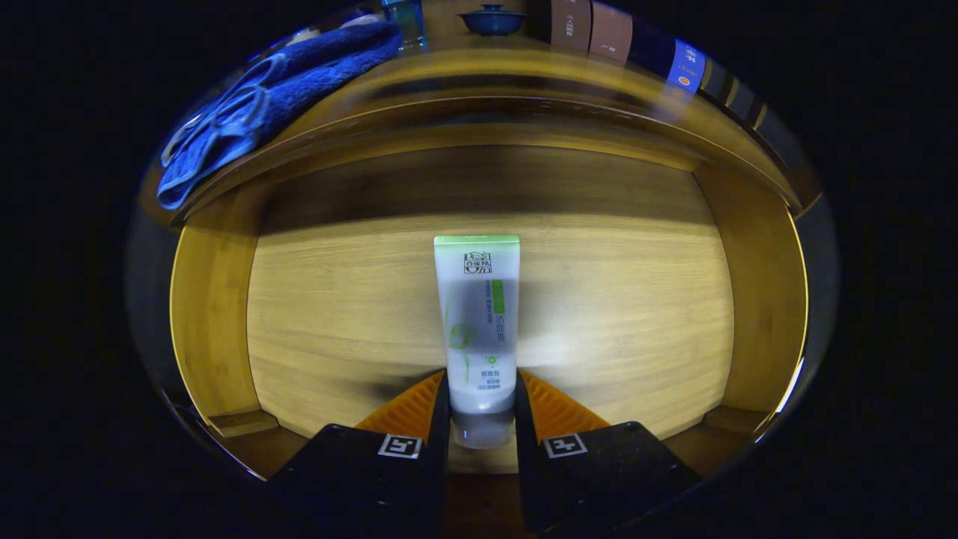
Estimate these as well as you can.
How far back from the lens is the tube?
Roughly 11.4 cm
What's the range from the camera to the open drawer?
Roughly 15.5 cm
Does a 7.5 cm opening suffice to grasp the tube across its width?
Yes
